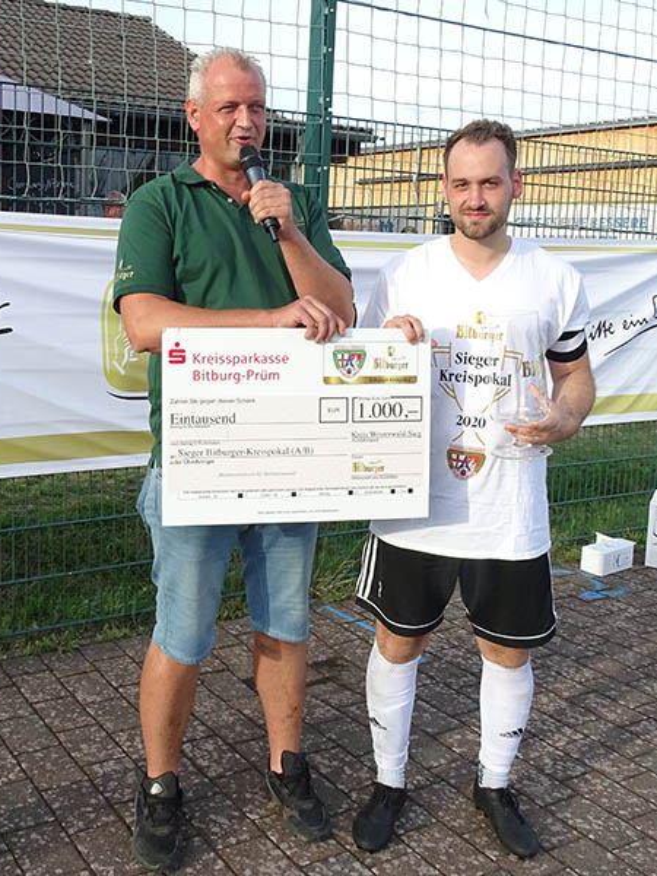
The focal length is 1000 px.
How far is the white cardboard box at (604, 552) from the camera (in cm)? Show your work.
Endpoints: (580, 555), (634, 555)
Real size ≈ 30.7 cm
Size in the image = 634 - 580 = 54 px
Distance from the camera = focal length · real size / size in the image = 1000 · 30.7 / 54 = 568.5 cm
